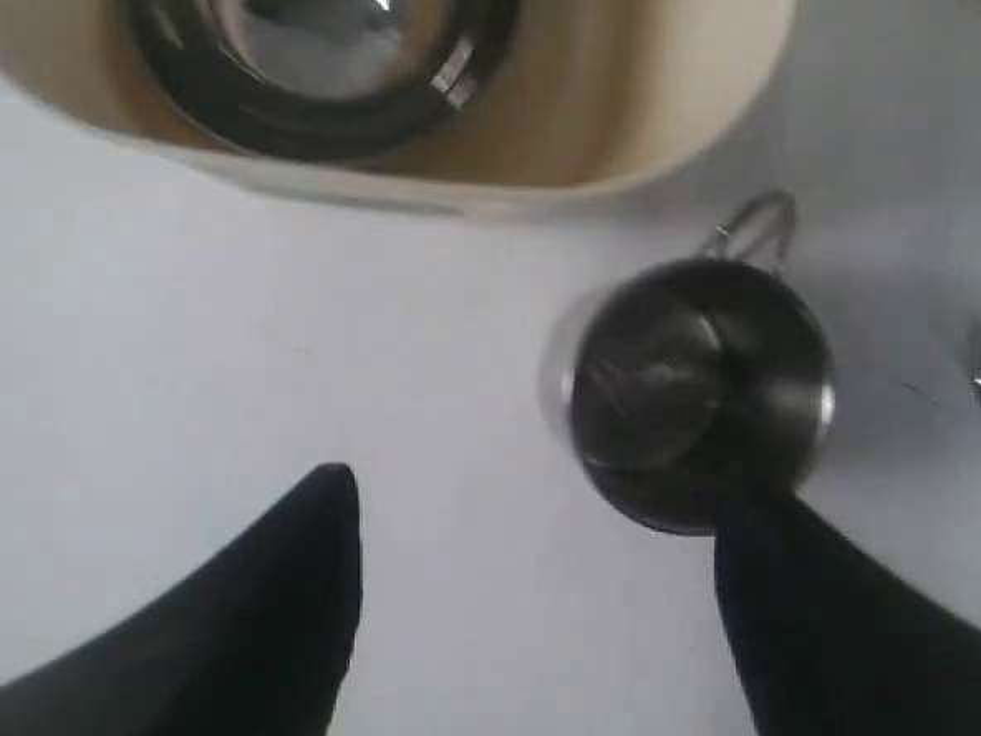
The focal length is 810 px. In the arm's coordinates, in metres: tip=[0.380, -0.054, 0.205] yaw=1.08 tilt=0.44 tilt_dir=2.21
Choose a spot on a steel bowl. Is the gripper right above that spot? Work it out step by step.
Steel bowl: at (325, 27)
Going straight down, the gripper lands at: (431, 407)
Error right in the image ≈ -0.039 m
Error up in the image ≈ 0.137 m
Image right, in the arm's axes = (cos(yaw), sin(yaw)) = (cos(1.08), sin(1.08)) = (0.471, 0.882)
Image up, in the arm's axes = (-sin(yaw), cos(yaw)) = (-0.882, 0.471)
Move = error right × image right + error up × image up = -0.039 × (0.471, 0.882) + 0.137 × (-0.882, 0.471) = (-0.139, 0.030) m
Goal = tip + move = (0.380, -0.054) + (-0.139, 0.030) = (0.241, -0.024) m
Distance to move = √((-0.139)² + 0.030²) = 0.142 m
Lined up (within 0.02 m)? 0.142 ≥ 0.02, so no
